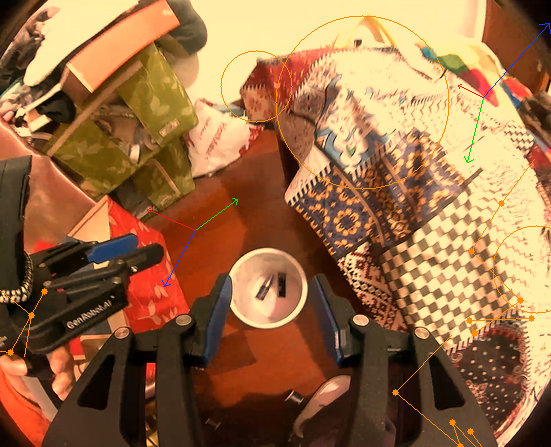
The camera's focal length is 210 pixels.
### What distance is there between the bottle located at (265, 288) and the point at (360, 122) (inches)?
Looks like 20.3 in.

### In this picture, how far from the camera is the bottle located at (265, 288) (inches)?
Around 24.4 in.

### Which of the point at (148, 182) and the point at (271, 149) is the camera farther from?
The point at (271, 149) is farther.

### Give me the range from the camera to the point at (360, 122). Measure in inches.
I'd say 9.6 in.

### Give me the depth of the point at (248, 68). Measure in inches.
Its depth is about 32.6 in.

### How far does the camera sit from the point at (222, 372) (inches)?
Somewhere near 22.1 in.

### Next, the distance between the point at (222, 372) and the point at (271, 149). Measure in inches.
It comes to 34.8 in.

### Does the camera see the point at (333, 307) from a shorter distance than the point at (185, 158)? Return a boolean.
true

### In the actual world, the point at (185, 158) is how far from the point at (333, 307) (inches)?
About 33.5 in.

